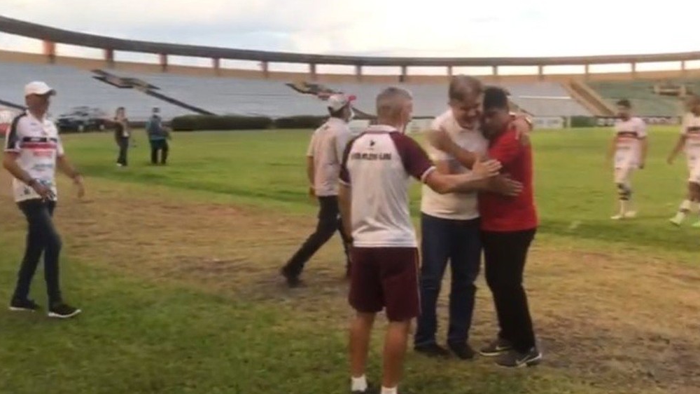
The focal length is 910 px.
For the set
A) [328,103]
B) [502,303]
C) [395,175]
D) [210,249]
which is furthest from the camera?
[210,249]

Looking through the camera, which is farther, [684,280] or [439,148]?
[684,280]

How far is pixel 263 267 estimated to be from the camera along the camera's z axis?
9.59 meters

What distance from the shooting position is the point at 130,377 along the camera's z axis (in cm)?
577

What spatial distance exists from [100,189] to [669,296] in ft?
39.5

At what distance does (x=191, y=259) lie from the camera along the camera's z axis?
401 inches

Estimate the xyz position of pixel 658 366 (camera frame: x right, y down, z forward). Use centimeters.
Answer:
(207, 113, 610)

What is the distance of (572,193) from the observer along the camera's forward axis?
716 inches

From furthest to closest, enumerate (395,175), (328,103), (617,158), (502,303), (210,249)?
(617,158) → (210,249) → (328,103) → (502,303) → (395,175)

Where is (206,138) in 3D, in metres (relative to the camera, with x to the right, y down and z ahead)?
(-6.28, -2.56, 39.71)

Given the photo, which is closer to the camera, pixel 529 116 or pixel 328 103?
pixel 529 116

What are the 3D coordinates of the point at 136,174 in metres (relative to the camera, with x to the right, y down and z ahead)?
(-5.11, -0.53, 21.68)

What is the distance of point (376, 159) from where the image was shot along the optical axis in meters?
5.08

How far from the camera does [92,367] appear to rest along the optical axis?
19.6 ft

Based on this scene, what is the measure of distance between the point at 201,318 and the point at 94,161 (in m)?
19.3

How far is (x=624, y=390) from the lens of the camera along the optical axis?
218 inches

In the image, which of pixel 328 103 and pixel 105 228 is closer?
pixel 328 103

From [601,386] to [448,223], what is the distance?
1.40m

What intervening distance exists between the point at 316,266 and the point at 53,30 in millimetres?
56673

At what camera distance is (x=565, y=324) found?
7220mm

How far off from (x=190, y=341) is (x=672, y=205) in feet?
39.0

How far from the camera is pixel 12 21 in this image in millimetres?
57590

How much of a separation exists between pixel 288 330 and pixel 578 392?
2.35m
